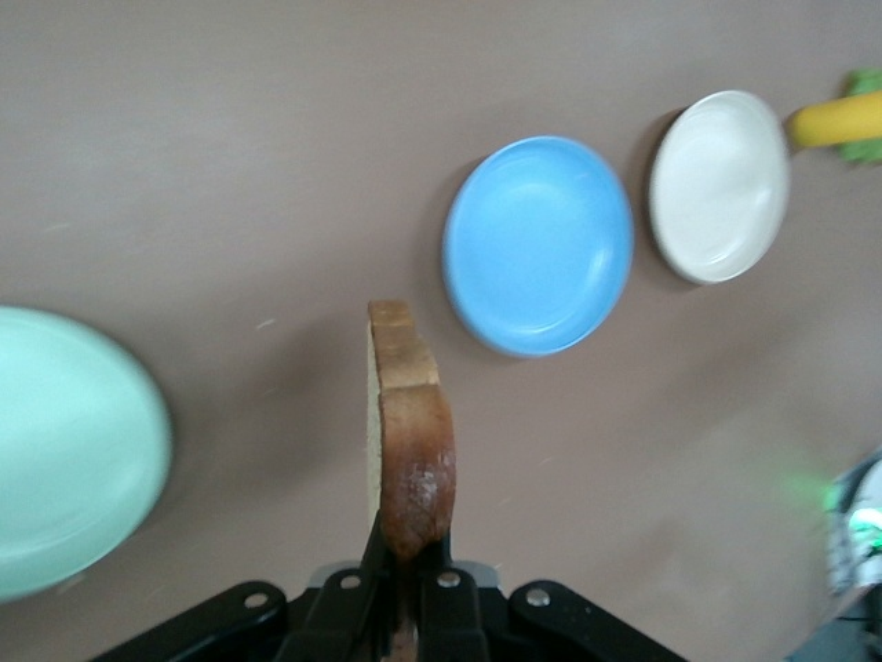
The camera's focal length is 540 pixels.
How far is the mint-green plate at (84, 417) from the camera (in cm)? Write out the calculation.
Physical span ≈ 18.5 cm
Edge pixels: (85, 327), (85, 567)
Span in the image = 567 - 327 = 240 px
Depth = focal length × physical span / span in the image = 540 × 18.5 / 240 = 41.6 cm
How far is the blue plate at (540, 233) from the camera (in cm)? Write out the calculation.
Physical span ≈ 20.0 cm
Edge pixels: (537, 137), (537, 355)
Span in the image = 355 - 137 = 218 px
Depth = focal length × physical span / span in the image = 540 × 20.0 / 218 = 49.5 cm
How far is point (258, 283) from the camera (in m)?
0.43
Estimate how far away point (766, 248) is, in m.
0.64
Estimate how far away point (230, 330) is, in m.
0.42
